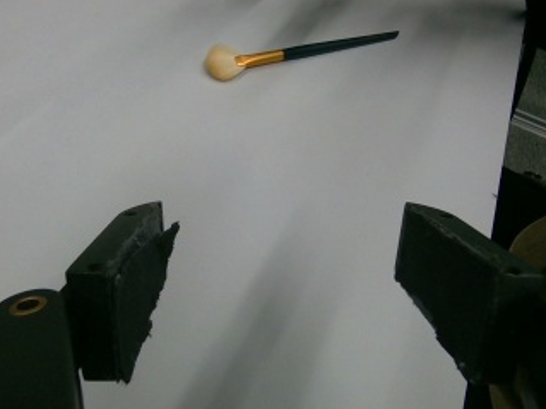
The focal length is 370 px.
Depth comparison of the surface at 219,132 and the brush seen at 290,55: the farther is the brush seen at 290,55.
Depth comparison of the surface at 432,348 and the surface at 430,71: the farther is the surface at 430,71.
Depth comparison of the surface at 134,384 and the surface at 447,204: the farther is the surface at 447,204.
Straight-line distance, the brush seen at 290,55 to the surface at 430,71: 10.9 centimeters.
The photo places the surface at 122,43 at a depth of 25.3 centimeters.
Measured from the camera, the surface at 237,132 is 22.3 centimeters away.
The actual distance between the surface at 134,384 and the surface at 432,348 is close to 13.0 centimeters.
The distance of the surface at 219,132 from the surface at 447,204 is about 13.8 centimeters.
